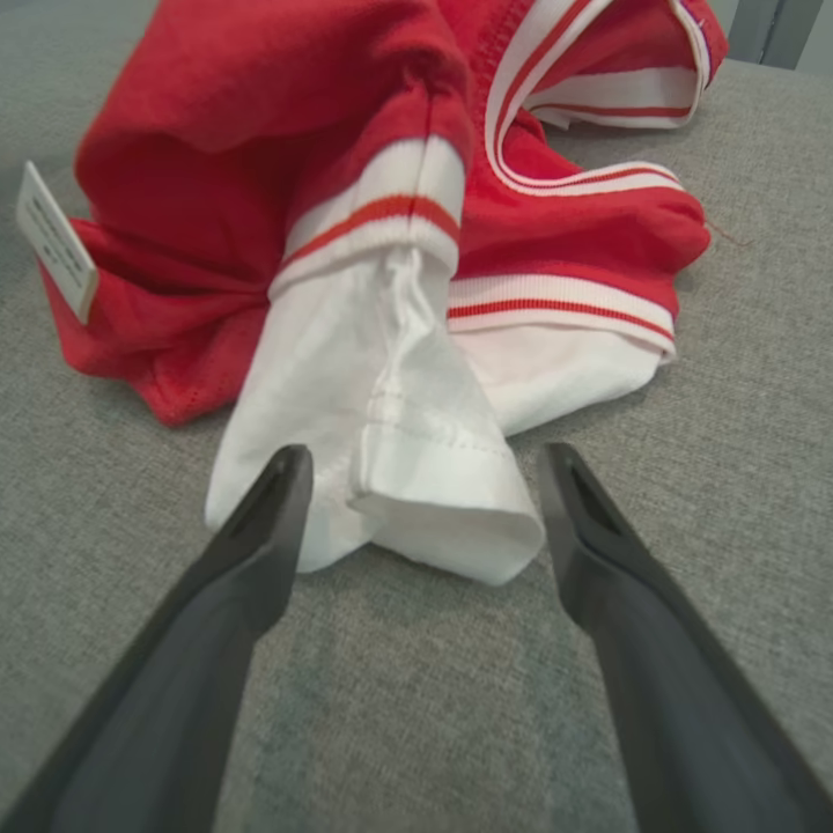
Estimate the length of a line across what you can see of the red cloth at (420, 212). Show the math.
Actual size ≈ 14.5 cm
Edge pixels: (93, 212), (701, 212)
Size in the image = 701 − 93 = 608 px
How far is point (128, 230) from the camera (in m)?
0.119
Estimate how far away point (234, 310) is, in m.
0.132
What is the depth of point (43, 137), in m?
0.245
